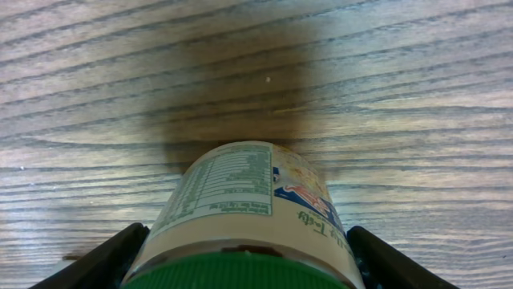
Across and up/down, how far is the green-lidded jar near (246, 233) from where the TCP is pointing? 0.1 cm to the left, 2.7 cm up
I need to line up with the green lid near (237, 270). How far sideways? 0.3 cm to the left
